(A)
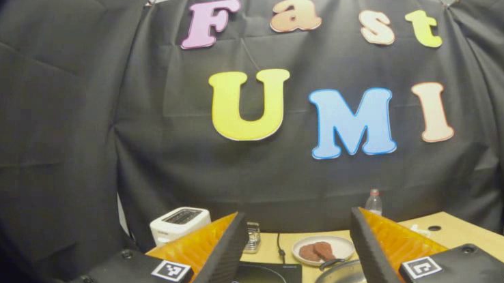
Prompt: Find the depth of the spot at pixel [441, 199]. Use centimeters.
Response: Close to 69.0 cm.

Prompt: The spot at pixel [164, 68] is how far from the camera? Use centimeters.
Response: I'd estimate 100.4 cm.

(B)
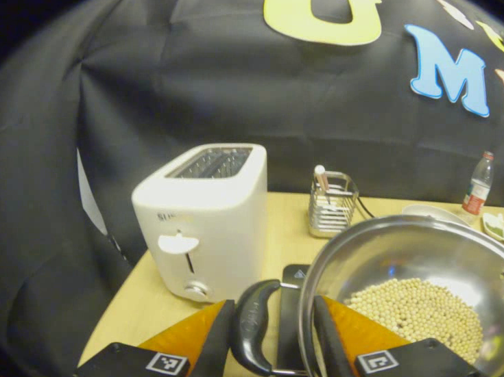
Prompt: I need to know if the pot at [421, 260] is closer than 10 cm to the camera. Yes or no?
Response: no

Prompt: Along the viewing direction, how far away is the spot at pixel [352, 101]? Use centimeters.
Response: The camera is 45.4 cm from the spot at pixel [352, 101].

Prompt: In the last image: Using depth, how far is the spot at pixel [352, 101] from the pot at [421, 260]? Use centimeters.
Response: It's about 43.2 cm.

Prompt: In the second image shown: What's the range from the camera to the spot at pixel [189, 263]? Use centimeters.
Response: It's 20.7 cm away.

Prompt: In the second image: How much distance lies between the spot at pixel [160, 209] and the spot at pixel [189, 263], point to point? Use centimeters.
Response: I get 7.2 cm.

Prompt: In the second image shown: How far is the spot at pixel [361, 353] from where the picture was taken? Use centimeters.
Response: 5.9 cm from the camera.

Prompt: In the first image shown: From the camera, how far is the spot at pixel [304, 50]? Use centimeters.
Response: Estimated at 91.1 cm.

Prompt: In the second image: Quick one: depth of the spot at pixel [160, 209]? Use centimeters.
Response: Roughly 18.4 cm.

